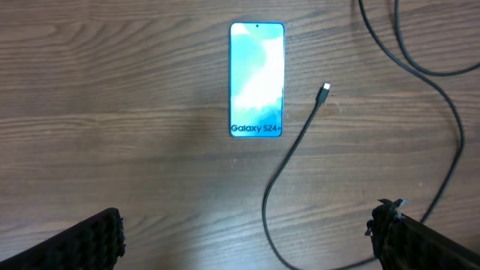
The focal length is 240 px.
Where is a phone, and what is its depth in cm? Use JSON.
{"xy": [257, 37], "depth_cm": 32.9}
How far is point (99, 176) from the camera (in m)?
0.361
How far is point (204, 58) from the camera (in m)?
0.340
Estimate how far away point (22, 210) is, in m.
0.366
